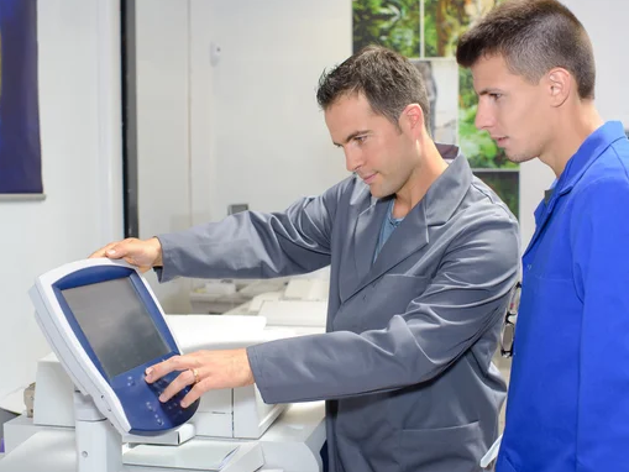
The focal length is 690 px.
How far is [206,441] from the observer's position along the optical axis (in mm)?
1358

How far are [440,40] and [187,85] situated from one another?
4.22 feet

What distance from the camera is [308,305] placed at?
254cm

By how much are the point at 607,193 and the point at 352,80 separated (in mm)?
634

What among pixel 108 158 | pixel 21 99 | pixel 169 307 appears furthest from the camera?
pixel 169 307

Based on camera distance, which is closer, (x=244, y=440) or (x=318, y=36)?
(x=244, y=440)

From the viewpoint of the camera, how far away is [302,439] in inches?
53.7

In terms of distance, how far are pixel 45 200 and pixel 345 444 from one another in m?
1.25

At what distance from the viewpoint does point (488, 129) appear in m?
1.08

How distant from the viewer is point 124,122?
2620mm

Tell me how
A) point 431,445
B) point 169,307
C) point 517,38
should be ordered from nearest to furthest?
point 517,38, point 431,445, point 169,307

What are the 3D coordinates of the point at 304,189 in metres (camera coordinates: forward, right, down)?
(3.63, -0.05, -0.24)

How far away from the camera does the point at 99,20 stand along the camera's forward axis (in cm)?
242

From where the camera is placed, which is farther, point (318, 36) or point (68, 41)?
point (318, 36)

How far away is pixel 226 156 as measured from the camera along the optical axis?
3.70 metres

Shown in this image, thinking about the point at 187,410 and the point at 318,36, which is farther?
the point at 318,36

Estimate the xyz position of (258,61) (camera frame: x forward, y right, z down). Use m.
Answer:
(3.66, -0.29, -0.92)

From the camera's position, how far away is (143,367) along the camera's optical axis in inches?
44.8

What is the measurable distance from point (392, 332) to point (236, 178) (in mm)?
2612

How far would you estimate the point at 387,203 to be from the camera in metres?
1.51

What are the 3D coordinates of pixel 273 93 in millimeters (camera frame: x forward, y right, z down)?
(3654, -214, -751)

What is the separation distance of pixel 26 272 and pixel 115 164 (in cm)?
62

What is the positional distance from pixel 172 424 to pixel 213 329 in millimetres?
458
